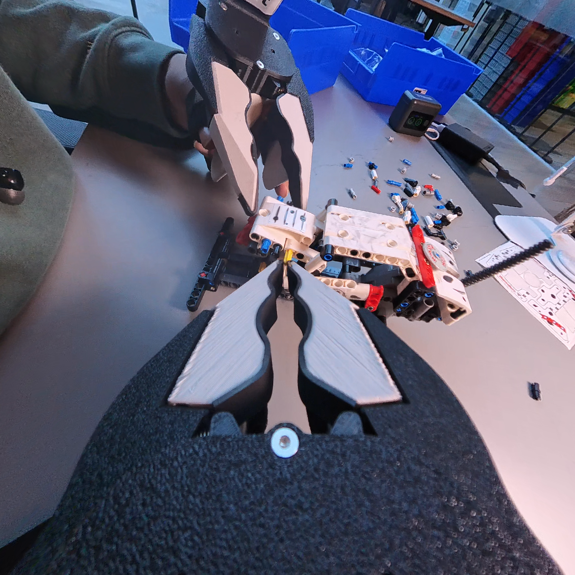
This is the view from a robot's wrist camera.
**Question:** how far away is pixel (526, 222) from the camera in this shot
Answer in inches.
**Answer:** 16.2

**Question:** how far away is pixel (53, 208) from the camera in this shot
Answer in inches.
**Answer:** 7.5

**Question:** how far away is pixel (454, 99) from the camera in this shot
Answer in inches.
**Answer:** 24.1

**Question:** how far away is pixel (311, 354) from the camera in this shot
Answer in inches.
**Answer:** 3.0

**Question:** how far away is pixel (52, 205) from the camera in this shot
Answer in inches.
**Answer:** 7.6

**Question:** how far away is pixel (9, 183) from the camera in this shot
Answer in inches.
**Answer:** 6.0

